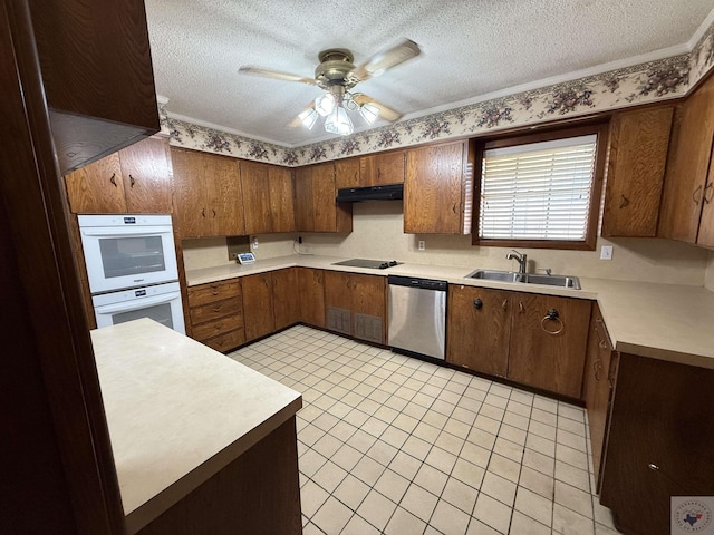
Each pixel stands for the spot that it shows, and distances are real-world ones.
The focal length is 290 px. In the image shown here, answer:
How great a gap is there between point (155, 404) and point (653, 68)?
10.7ft

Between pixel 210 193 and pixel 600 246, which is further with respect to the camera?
pixel 210 193

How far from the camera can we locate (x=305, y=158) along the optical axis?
13.0 ft

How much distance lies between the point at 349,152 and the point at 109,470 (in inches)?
139

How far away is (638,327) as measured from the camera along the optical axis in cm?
136

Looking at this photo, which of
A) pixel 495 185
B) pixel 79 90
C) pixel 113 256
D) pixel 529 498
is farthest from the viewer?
pixel 495 185

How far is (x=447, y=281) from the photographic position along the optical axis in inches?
103

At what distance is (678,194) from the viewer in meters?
1.81

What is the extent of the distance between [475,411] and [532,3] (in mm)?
2500

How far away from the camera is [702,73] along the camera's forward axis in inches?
64.9

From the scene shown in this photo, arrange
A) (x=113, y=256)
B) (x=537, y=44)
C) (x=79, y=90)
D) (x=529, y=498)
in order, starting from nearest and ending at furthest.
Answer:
(x=79, y=90)
(x=529, y=498)
(x=537, y=44)
(x=113, y=256)

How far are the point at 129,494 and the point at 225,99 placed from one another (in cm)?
278

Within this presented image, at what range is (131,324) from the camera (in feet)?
4.81

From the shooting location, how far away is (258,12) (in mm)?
1458

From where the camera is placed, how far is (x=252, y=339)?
3.38 m

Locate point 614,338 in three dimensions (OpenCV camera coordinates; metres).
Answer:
(1.15, 0.32, 1.28)

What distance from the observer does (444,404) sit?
2248 millimetres

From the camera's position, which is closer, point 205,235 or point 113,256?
point 113,256

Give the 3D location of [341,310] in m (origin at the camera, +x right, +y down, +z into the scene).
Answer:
(-0.18, 0.51, 3.45)

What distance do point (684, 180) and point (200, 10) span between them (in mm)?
2887

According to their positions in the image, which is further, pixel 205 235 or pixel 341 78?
pixel 205 235

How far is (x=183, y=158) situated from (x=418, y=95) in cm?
236

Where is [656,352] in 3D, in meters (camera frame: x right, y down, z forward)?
(1.22, 0.35, 1.17)
